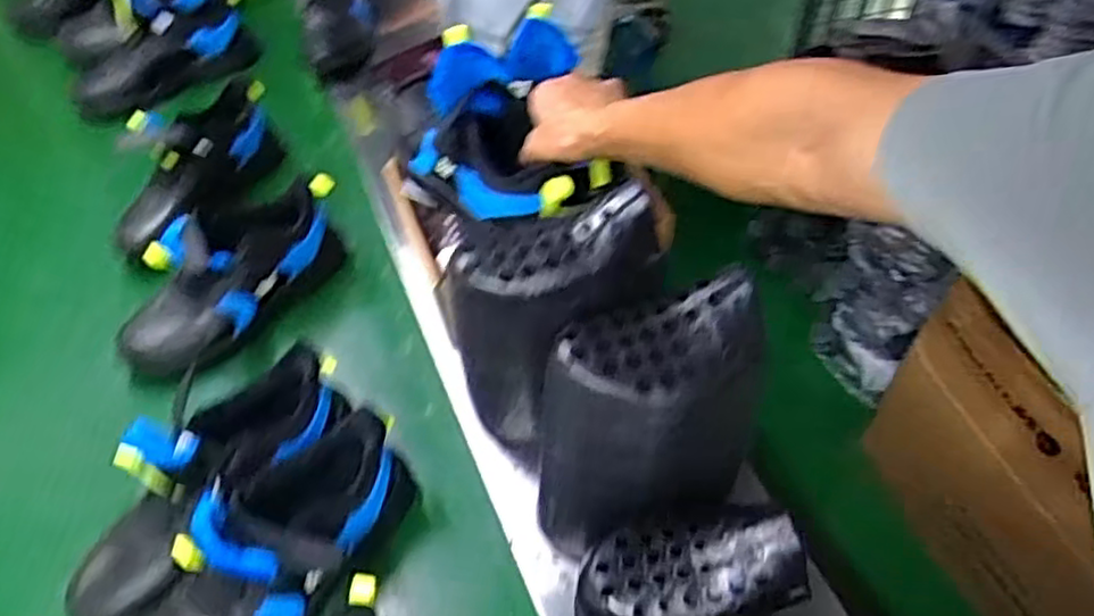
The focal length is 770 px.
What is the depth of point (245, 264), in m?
0.851
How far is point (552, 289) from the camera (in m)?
0.608
